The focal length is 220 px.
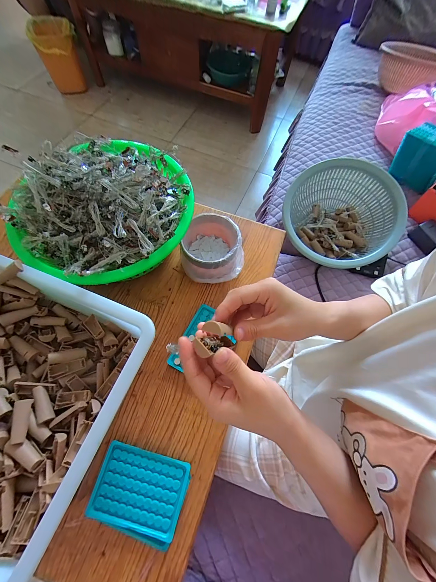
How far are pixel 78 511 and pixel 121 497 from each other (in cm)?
6.7

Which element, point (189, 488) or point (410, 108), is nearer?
point (189, 488)

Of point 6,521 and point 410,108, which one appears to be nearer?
point 6,521

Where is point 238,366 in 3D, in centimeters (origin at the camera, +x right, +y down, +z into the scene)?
(1.8, 6.6, 19.7)

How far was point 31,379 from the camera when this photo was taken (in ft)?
1.11

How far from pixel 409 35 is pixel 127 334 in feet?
5.38

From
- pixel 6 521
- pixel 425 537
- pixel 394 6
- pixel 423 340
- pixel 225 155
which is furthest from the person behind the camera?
pixel 225 155

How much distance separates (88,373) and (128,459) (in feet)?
0.49

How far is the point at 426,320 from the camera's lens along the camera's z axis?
0.23 m

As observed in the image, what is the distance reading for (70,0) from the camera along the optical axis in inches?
48.47

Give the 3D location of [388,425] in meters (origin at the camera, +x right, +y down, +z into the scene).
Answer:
(0.165, 0.130, 0.218)

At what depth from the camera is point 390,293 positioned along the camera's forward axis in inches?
12.71

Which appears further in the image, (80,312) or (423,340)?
(80,312)

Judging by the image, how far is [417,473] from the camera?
173 millimetres

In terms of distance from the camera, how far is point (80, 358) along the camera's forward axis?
1.154ft

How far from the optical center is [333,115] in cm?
85.3

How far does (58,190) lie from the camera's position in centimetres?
39.2

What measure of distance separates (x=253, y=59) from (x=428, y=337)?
172.1 cm

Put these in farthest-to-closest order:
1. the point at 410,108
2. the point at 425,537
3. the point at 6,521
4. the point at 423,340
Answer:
the point at 410,108
the point at 6,521
the point at 423,340
the point at 425,537

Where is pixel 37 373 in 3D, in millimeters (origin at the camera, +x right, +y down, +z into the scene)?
(-277, 127, 346)

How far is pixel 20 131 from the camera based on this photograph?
1.37m

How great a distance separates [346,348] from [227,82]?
1621 millimetres

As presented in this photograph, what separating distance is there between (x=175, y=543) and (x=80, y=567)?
0.423 feet
